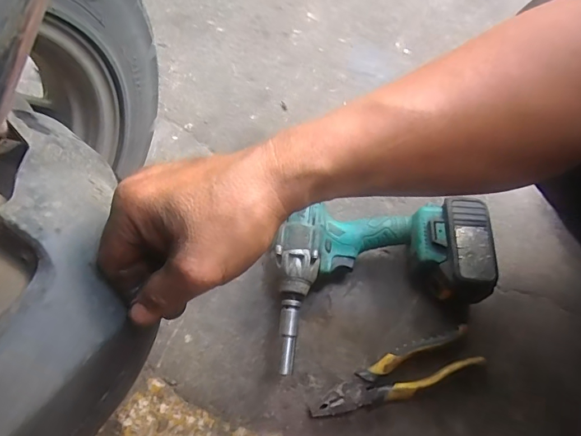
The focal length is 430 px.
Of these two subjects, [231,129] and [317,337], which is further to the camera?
[231,129]

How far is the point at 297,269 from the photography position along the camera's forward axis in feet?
1.55

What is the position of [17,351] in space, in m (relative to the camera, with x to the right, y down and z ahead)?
(-0.133, 0.065, 0.212)

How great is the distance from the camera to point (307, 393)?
47.8cm

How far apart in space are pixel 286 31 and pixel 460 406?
0.59 m

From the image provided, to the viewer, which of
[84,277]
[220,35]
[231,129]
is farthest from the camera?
[220,35]

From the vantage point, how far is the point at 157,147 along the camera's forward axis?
0.57 meters

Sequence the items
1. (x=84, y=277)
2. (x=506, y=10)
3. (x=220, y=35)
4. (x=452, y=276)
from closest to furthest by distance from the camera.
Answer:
(x=84, y=277) < (x=452, y=276) < (x=220, y=35) < (x=506, y=10)

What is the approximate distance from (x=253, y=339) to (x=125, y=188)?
1.048 feet

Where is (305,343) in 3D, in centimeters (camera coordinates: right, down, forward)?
(1.7, 14.4, 49.6)

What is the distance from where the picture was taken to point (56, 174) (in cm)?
26.9

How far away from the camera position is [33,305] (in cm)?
22.1

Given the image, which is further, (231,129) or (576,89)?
(231,129)

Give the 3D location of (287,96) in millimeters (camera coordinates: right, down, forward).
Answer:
(-4, -178, 636)

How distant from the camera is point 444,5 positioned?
76.5 centimetres

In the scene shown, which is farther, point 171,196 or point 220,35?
point 220,35

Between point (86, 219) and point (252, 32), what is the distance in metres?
0.52

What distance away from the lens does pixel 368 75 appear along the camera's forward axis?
675 mm

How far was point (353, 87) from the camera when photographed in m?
0.66

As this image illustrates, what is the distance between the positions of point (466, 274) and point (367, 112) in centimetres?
29.3

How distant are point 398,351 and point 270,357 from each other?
0.464ft

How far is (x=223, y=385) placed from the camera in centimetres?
48.3

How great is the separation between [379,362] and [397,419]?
0.06 m
